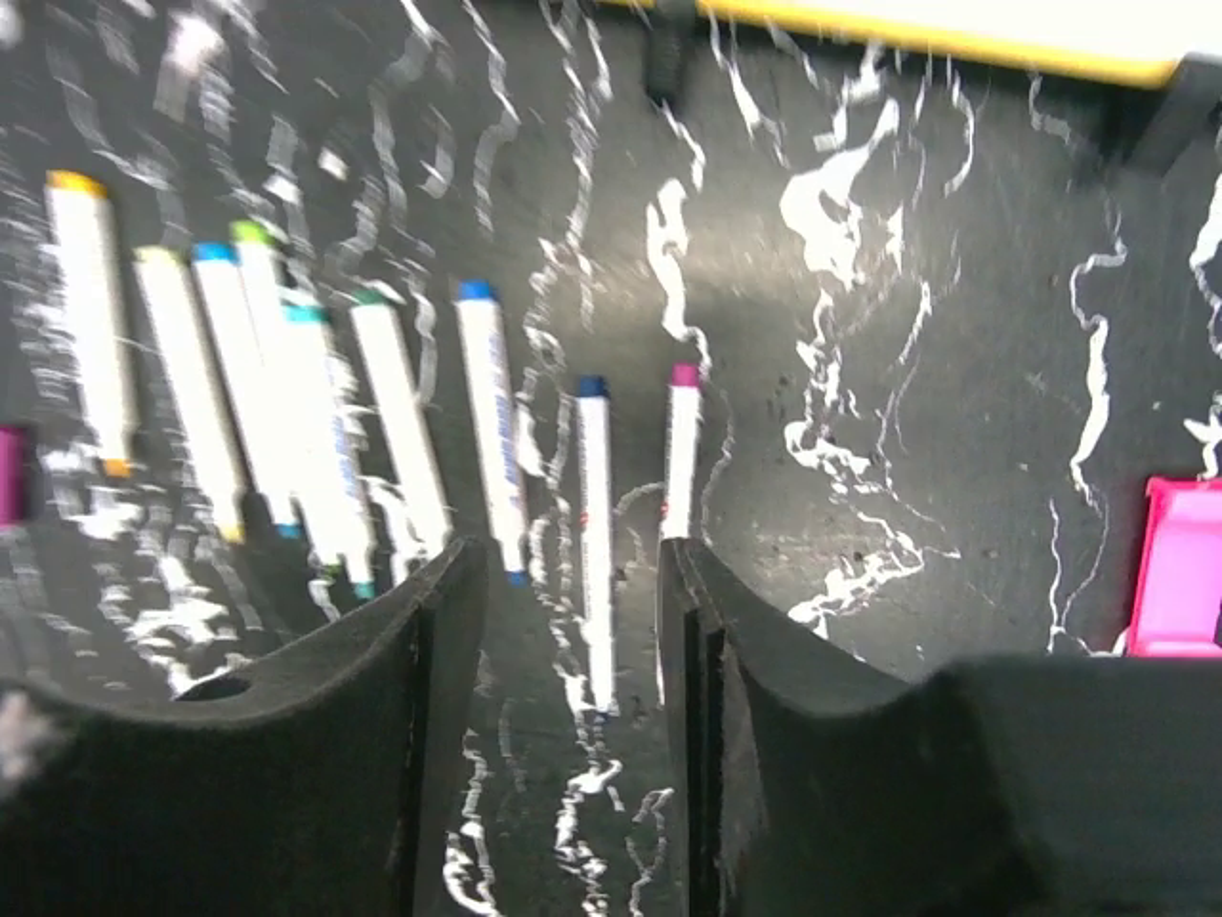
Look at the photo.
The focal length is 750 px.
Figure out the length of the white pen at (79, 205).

around 4.5 inches

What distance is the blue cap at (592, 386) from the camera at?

around 10.3 inches

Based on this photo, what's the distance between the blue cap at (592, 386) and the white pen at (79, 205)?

around 7.9 inches

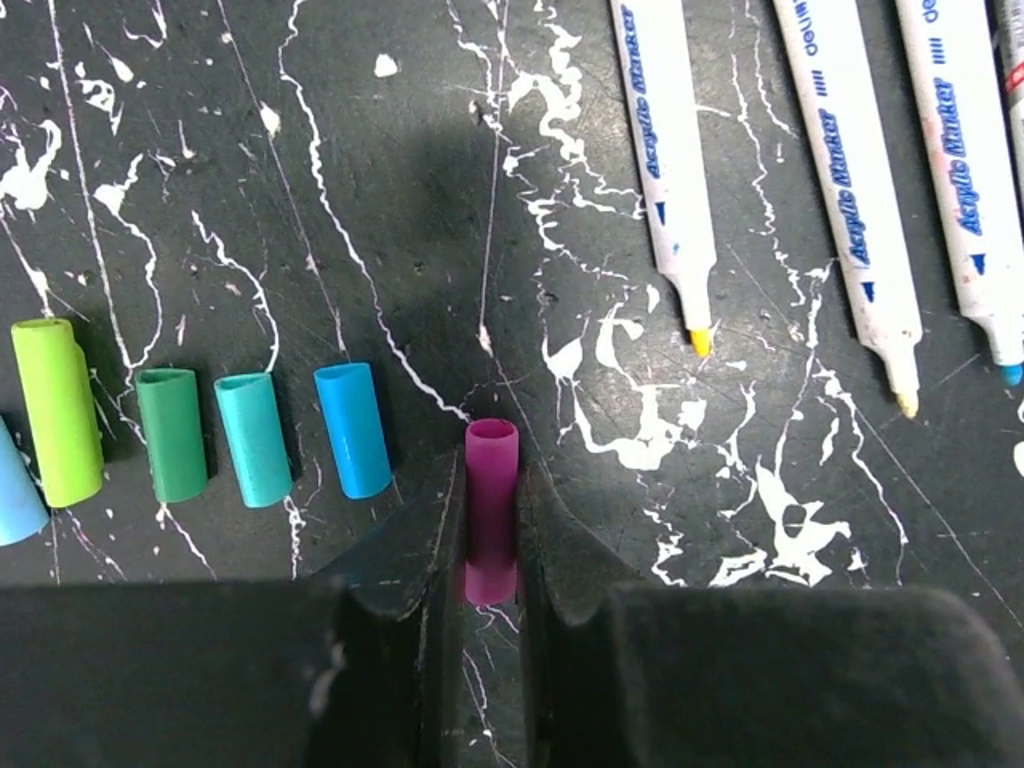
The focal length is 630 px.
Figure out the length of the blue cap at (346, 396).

around 1.2 inches

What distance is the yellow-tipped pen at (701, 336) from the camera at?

around 5.5 inches

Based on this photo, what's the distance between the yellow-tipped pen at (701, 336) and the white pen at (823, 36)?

around 2.4 inches

